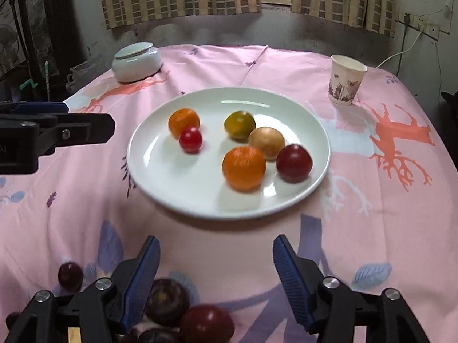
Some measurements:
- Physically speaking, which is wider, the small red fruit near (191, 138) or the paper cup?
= paper cup
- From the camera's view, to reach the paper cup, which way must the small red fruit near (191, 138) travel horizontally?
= right
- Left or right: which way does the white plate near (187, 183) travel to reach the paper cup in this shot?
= right
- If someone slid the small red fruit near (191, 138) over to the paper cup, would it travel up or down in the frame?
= up
